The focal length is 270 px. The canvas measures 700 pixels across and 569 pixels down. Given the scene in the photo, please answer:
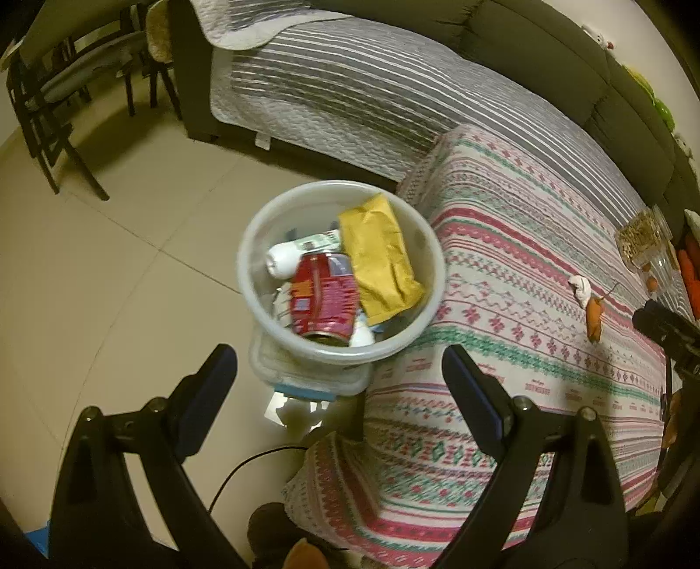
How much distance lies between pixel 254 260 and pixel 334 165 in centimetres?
45.1

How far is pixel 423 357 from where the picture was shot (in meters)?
0.211

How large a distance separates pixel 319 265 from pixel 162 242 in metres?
0.506

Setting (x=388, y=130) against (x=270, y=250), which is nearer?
(x=270, y=250)

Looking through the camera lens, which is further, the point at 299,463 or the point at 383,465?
the point at 299,463

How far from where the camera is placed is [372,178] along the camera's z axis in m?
0.605

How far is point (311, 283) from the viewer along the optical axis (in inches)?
9.49

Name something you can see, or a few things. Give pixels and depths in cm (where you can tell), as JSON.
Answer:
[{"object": "white bin", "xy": [263, 232], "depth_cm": 25.3}, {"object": "patterned cloth", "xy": [525, 280], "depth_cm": 23.7}, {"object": "grey striped sofa cover", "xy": [359, 92], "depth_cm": 43.0}, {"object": "white bottle", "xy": [285, 258], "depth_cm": 26.6}, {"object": "black cable", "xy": [241, 465]}, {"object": "white crumpled scrap", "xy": [581, 289]}]

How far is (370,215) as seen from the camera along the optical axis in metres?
0.270

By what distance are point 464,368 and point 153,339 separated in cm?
55.6

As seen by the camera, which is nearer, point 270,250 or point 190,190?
point 270,250

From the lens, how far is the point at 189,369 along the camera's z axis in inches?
16.95

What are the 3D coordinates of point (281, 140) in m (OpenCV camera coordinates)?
(-0.145, -0.335, 0.597)

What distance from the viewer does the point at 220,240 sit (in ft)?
1.857

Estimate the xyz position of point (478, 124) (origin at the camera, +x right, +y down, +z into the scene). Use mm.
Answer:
(254, -276, 389)

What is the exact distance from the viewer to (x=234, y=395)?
427 millimetres

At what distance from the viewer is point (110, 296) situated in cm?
45.3

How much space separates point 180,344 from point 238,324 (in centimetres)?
13.0
